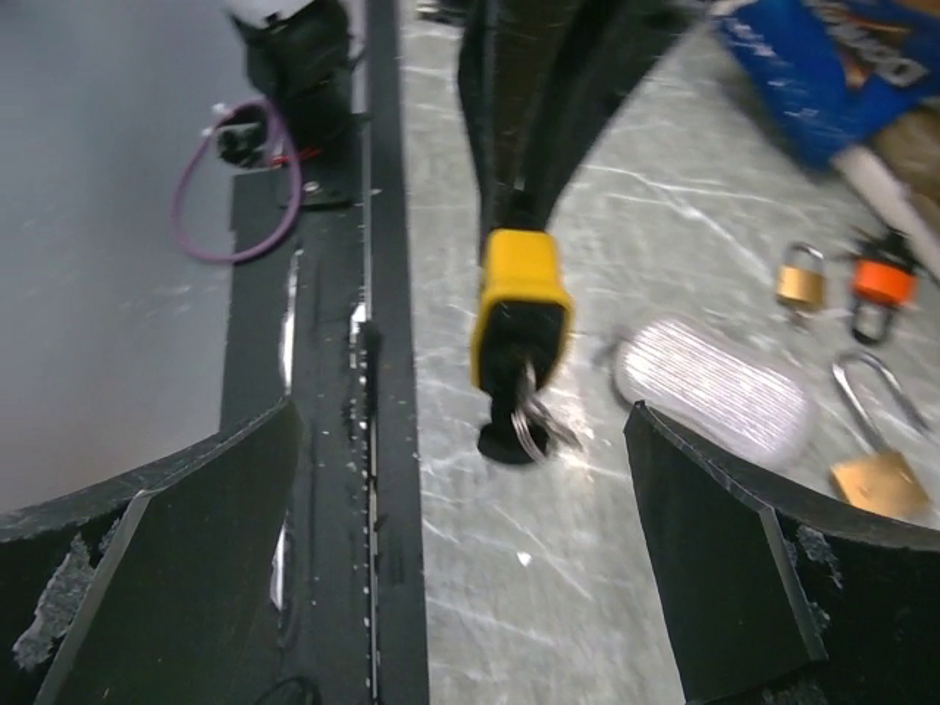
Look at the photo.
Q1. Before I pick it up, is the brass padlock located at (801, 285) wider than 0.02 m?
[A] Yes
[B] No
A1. [A] Yes

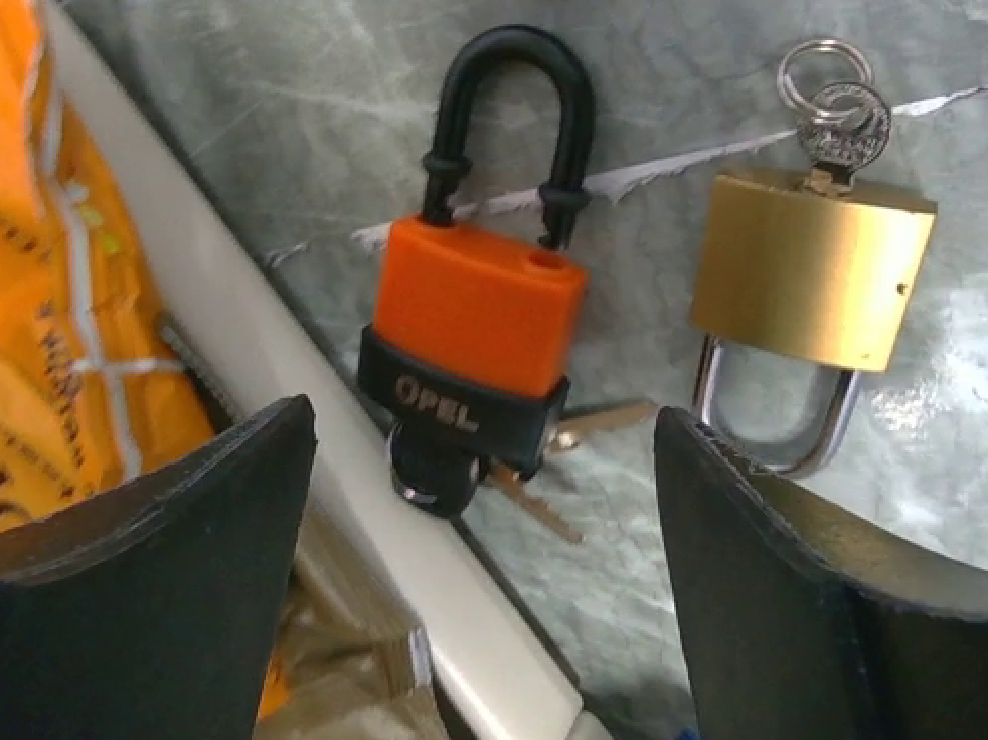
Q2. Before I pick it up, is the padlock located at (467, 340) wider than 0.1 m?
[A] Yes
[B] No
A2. [B] No

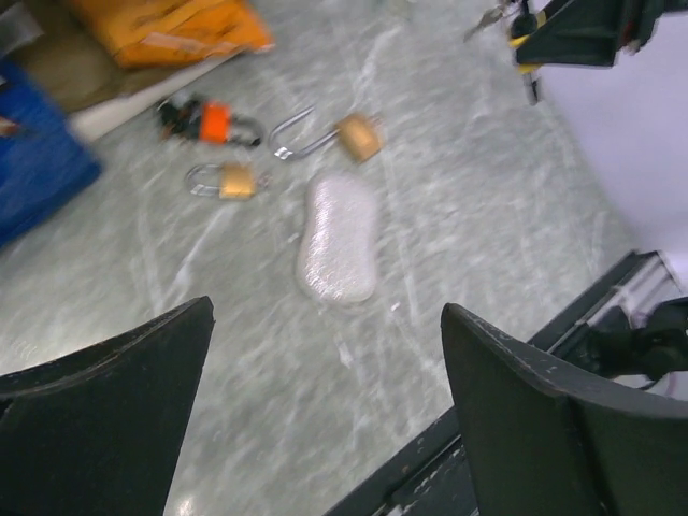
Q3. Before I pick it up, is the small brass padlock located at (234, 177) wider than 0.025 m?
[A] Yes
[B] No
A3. [A] Yes

